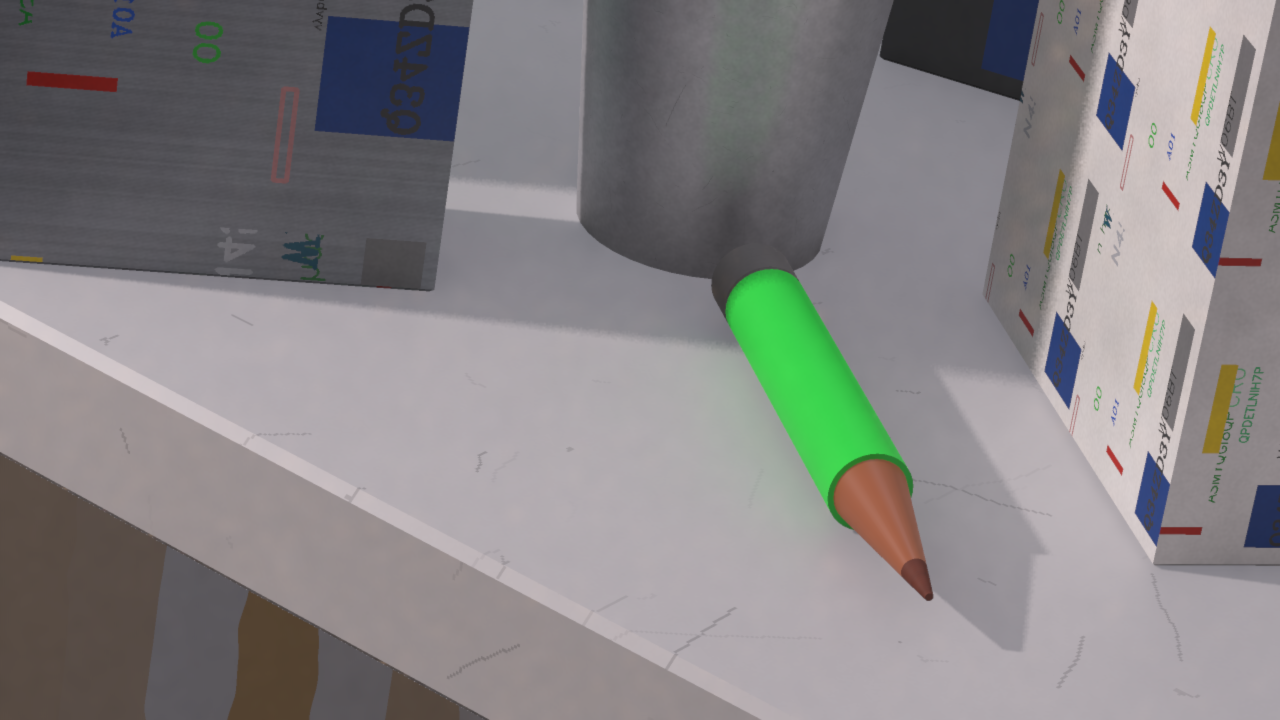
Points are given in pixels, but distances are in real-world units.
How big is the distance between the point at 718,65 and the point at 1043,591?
0.125 metres

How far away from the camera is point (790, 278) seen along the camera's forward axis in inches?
34.09

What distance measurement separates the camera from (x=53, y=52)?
33.13 inches

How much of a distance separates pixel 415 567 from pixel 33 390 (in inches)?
3.52

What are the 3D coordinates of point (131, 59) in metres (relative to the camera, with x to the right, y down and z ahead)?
(-0.090, -0.053, 0.844)

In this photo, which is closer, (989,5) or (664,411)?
(664,411)

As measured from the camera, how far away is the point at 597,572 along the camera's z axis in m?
0.790

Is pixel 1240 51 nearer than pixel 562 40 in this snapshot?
Yes

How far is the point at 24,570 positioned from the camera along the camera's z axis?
1.868 metres

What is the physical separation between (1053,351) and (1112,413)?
0.105 ft

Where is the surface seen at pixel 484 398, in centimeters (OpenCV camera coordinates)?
(-2.7, 0.7, 83.9)

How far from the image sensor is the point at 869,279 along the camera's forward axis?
0.904 meters

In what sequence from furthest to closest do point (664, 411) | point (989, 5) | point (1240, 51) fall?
point (989, 5), point (664, 411), point (1240, 51)

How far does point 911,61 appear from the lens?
997 millimetres

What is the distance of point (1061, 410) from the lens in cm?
86.2

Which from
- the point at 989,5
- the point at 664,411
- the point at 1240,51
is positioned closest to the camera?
the point at 1240,51

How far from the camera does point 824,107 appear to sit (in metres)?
0.882

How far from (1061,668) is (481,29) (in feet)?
0.837

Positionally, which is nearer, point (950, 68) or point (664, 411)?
point (664, 411)

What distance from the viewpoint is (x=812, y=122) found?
88.2cm

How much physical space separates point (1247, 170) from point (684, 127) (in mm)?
132

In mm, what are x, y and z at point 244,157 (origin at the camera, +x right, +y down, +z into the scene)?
(-71, -36, 856)
